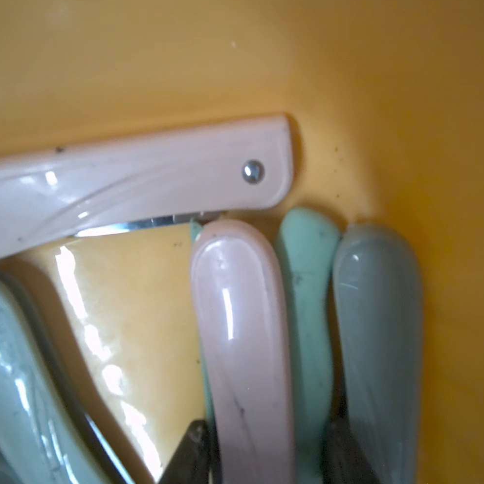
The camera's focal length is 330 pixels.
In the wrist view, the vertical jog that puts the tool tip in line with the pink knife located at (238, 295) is 4.5 centimetres up.
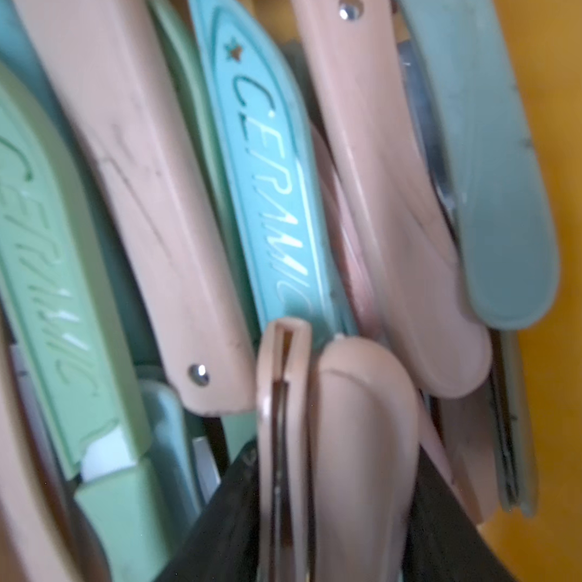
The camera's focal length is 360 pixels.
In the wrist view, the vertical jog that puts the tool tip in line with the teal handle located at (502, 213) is 5.9 centimetres up.
